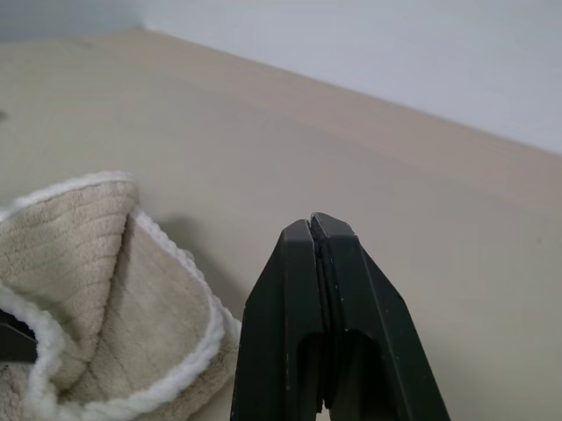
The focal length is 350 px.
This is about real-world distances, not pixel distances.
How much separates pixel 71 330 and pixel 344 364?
0.159 m

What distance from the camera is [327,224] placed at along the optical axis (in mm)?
83

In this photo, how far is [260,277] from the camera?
7.0 cm

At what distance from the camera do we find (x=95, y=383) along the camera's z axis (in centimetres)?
15.7

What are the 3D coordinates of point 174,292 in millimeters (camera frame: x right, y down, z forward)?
(-54, 44, 184)

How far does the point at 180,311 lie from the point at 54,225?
3.27 inches

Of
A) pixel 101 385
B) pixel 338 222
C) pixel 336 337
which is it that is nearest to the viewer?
pixel 336 337

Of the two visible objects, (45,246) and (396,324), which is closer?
(396,324)

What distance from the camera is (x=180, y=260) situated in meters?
0.191

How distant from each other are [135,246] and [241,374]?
6.47 inches

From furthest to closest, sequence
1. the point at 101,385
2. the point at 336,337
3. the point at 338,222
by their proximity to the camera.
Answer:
the point at 101,385
the point at 338,222
the point at 336,337

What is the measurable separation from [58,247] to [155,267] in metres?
0.051

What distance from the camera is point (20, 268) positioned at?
6.70 inches

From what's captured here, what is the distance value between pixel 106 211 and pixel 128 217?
14 mm

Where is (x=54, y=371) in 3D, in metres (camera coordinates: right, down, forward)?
(-0.096, 0.070, 0.148)

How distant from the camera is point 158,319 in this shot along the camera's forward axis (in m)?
0.178

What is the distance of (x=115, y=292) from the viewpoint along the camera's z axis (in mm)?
190

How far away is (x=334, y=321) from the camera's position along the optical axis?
61mm

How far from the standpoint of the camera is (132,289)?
0.624ft

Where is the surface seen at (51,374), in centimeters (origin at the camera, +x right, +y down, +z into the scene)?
(-9.6, 7.0, 14.6)

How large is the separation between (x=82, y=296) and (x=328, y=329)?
0.161 meters

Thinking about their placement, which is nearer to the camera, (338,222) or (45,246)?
(338,222)

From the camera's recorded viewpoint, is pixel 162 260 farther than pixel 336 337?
Yes
